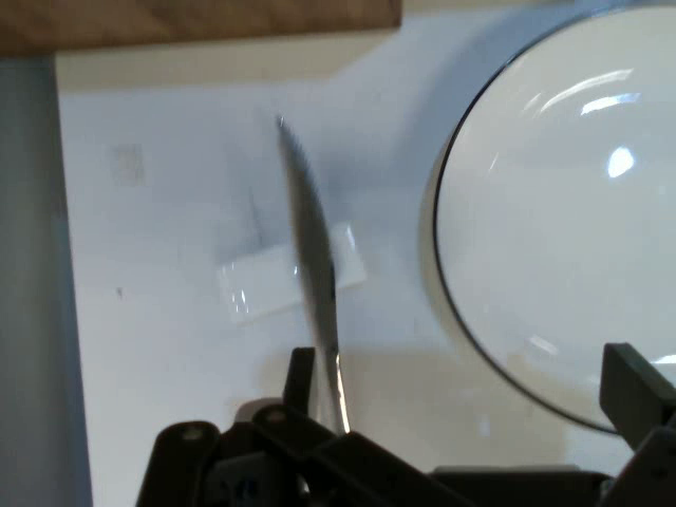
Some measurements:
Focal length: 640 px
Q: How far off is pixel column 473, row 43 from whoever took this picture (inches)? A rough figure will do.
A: About 12 inches.
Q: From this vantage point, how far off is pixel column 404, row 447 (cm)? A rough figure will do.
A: Roughly 31 centimeters from the viewpoint.
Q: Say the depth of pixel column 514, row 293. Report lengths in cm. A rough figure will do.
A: It's 30 centimeters away.
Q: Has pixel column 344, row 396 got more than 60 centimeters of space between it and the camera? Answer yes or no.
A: no
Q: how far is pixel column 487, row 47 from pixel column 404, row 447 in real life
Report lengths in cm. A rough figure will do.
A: The distance is about 20 centimeters.
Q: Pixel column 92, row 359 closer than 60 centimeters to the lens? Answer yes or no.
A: yes
